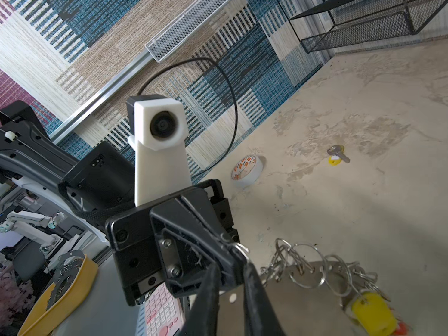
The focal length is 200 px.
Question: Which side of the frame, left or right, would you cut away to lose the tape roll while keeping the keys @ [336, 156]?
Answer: left

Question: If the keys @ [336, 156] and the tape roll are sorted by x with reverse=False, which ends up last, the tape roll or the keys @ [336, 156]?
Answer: the keys

